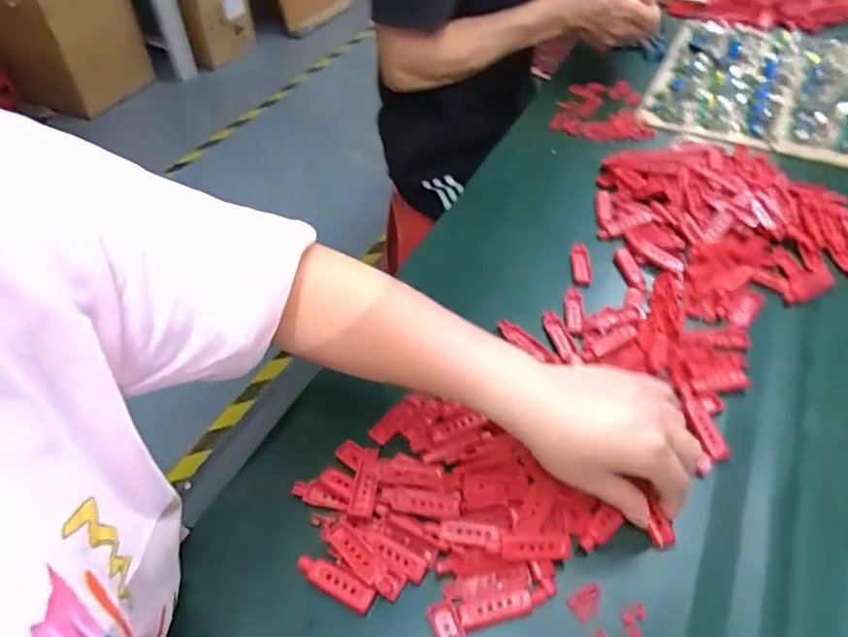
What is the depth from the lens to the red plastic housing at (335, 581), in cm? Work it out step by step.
Edges: (298, 558), (371, 605)
Physical span parallel to the image plane ~ 5.4 cm
Span in pixels = sqrt((371 - 298)**2 + (605 - 558)**2) = 87 px
Focal length ~ 580 px
Distance from the camera = focal length * physical span / span in pixels = 580 * 5.4 / 87 = 36.0 cm
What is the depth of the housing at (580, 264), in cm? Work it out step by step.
Edges: (578, 242), (583, 287)
Physical span parallel to the image plane ~ 4.3 cm
Span in pixels = sqrt((583 - 578)**2 + (287 - 242)**2) = 45 px
Distance from the camera = focal length * physical span / span in pixels = 580 * 4.3 / 45 = 55.4 cm
